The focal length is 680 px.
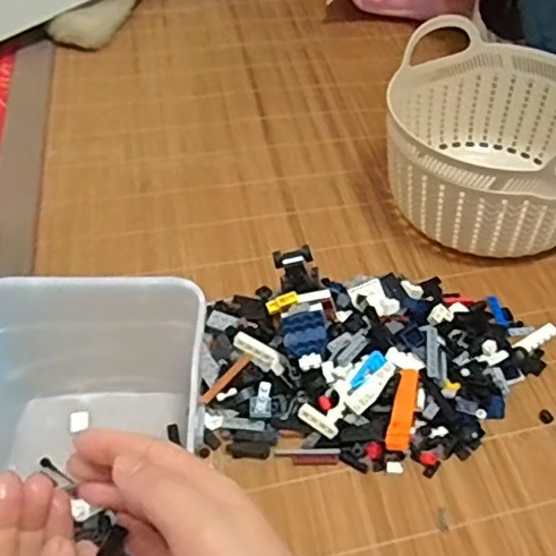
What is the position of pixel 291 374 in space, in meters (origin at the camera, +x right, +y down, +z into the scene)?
(0.013, 0.075, 0.532)

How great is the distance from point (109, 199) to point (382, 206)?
281 millimetres

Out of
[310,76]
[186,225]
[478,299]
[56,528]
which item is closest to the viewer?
[56,528]

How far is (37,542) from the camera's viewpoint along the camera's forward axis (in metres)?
0.33

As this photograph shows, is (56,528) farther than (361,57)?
No

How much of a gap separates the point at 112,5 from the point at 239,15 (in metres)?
0.18

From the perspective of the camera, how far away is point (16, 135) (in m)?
0.80

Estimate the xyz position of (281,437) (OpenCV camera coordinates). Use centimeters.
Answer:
(0.5, 12.1, 52.1)

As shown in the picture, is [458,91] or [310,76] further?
[310,76]

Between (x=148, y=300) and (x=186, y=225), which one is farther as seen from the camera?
(x=186, y=225)

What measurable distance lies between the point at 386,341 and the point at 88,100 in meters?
0.52

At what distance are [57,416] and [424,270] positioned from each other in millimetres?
341

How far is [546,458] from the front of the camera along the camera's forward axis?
49.9cm

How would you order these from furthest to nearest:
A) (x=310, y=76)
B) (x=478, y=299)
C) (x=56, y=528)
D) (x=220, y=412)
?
(x=310, y=76) > (x=478, y=299) > (x=220, y=412) > (x=56, y=528)

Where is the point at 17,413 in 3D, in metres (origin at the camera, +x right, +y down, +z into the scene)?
(-0.192, 0.102, 0.546)

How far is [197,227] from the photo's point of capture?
694mm

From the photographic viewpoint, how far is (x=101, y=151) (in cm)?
78.9

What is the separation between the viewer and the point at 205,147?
791mm

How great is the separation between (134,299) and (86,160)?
34.2cm

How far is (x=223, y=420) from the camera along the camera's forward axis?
1.716 feet

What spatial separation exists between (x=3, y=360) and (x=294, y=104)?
0.48 meters

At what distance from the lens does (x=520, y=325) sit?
1.902 ft

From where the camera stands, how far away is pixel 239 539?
26.5cm
